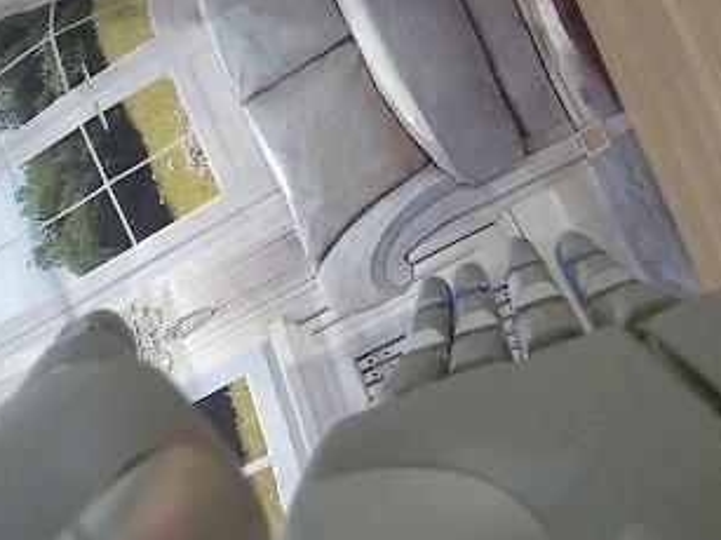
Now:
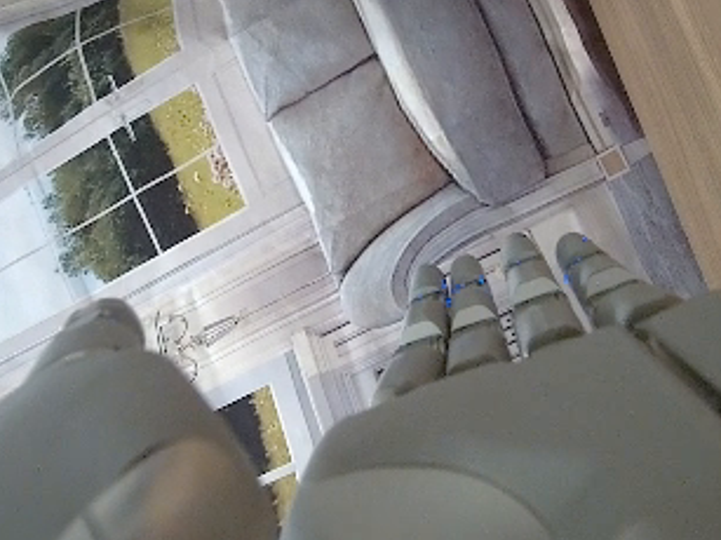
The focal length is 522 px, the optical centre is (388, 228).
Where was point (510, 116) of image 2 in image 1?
[489, 95]
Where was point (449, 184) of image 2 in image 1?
[427, 165]
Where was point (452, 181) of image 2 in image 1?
[430, 163]
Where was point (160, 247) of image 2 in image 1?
[134, 238]
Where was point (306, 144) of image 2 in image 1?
[282, 129]
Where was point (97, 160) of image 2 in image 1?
[70, 151]
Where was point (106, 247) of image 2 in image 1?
[80, 240]
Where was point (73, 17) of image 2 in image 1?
[47, 9]
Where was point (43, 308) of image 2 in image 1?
[16, 304]
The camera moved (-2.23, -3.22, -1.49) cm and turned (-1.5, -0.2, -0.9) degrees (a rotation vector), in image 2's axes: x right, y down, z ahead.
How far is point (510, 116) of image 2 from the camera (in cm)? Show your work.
Same point in image 1: (489, 95)
Lens distortion: small, but non-square pixels can throw off triangulation
Depth ≈ 58.3 cm
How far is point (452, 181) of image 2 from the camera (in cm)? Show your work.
Same point in image 1: (430, 163)
Lens distortion: small
Corrected for the turn = (430, 163) rotated by (1.5, 0.2, 0.9) degrees = (433, 150)
Shift in y = 150 − 181 = -31 px
Pixels from centre = 150 − 228 = -78 px
Depth = (focal length × move down − pixels from centre × move ahead) / shift = (522 × (-3.22) − (-78) × (-1.49)) / (-31) = (-1680.84 − 116.22) / (-31) = -1797.06 / (-31) = 58.0 cm
